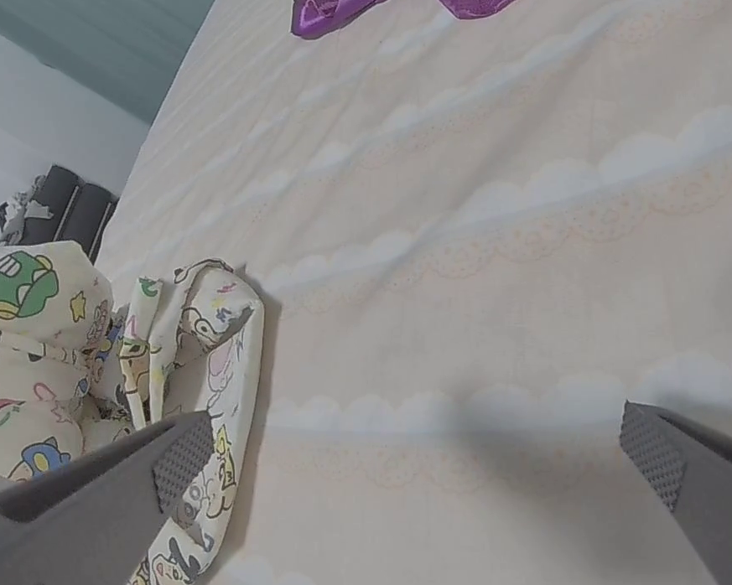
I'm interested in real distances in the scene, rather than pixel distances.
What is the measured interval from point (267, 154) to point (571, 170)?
9.60 inches

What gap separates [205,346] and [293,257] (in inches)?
3.00

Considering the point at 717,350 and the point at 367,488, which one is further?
the point at 367,488

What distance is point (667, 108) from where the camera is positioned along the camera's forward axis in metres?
0.117

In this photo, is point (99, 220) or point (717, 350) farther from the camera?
point (99, 220)

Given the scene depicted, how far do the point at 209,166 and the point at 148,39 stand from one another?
1809 mm

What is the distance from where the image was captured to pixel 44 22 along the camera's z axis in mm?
1501

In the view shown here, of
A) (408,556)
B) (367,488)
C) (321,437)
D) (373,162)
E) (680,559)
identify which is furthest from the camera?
(373,162)

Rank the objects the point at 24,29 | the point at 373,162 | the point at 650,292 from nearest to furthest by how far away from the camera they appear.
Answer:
the point at 650,292 → the point at 373,162 → the point at 24,29

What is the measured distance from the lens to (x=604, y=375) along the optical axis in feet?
0.379

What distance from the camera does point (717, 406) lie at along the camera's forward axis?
0.300ft

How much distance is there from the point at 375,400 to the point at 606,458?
0.090m

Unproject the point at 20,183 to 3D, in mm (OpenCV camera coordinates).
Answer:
(-1798, -474, 1869)

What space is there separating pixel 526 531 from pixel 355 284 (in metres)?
0.126

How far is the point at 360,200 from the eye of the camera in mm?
224

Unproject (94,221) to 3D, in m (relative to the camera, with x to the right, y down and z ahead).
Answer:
(-1.315, -0.291, 1.901)

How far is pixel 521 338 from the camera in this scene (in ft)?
0.454

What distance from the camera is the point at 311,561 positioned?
6.63 inches

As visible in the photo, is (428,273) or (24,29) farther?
(24,29)

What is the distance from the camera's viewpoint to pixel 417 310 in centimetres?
17.3

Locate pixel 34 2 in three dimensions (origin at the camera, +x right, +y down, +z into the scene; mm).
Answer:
(-1545, -1198, 1403)

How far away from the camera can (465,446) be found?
14.1 cm

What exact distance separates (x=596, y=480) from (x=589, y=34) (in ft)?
0.558
